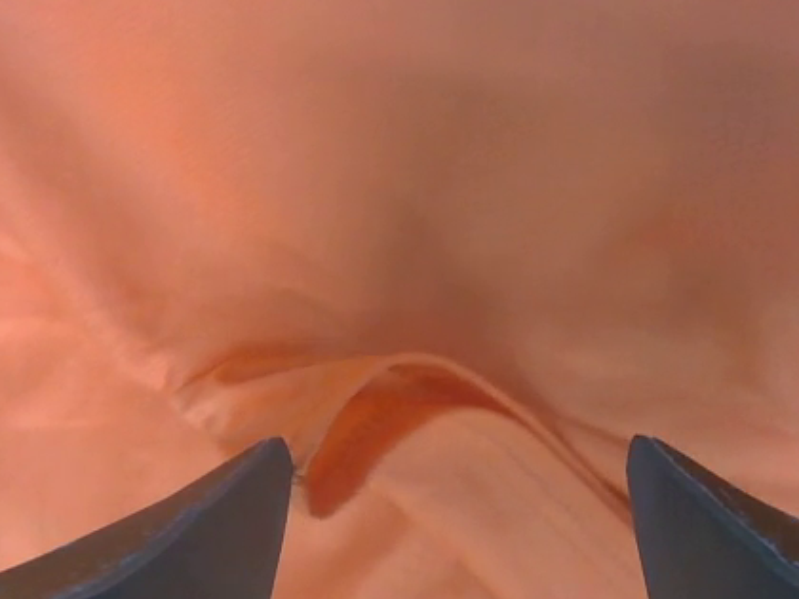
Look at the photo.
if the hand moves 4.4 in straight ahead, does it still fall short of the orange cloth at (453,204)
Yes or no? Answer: no
